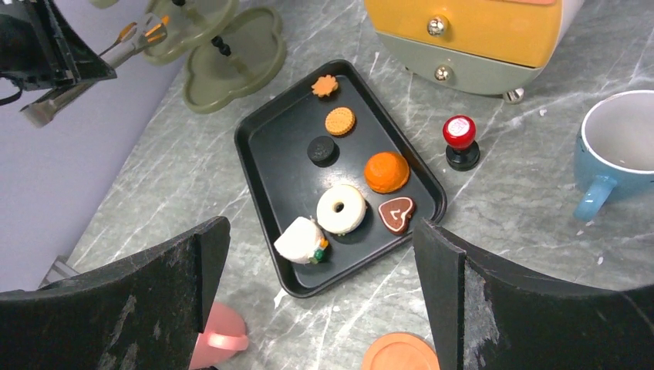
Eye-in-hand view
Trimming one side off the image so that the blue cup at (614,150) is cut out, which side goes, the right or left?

Right.

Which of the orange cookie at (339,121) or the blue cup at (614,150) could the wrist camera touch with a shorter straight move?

The blue cup.

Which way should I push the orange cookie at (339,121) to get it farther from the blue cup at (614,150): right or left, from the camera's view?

Left.

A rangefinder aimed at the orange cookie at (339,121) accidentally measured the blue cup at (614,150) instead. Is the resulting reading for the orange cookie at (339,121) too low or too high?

Too low.

